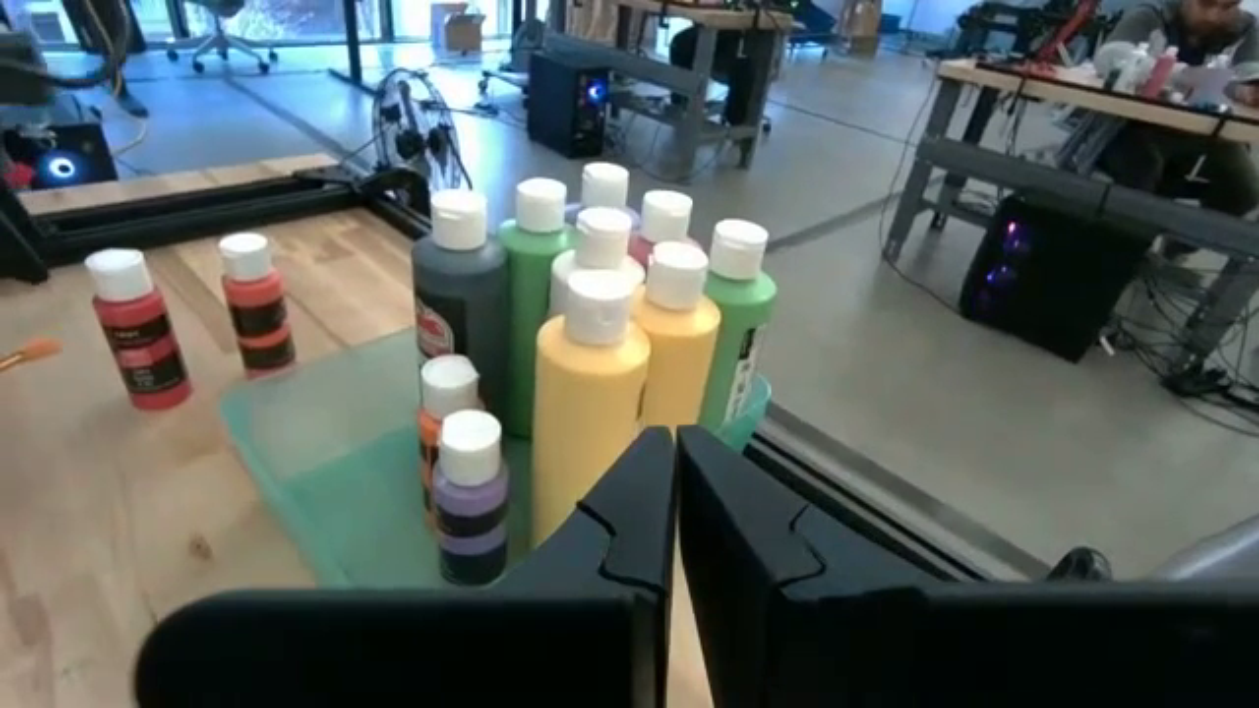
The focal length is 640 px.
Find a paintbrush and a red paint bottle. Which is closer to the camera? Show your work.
Paintbrush: pixel (42, 347), depth ~ 43.4 cm
Red paint bottle: pixel (128, 303), depth ~ 36.4 cm
Compare the depths: 36.4 < 43.4
Answer: red paint bottle
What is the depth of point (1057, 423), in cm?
199.2
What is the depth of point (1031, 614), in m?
0.035
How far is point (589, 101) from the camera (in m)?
3.371
